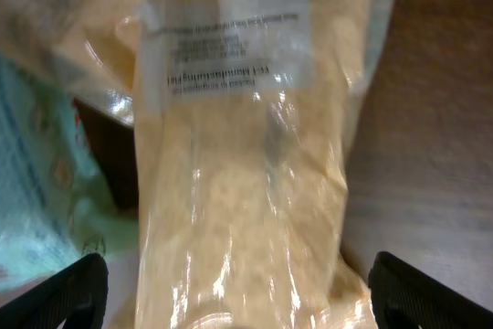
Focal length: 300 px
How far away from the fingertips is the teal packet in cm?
10.3cm
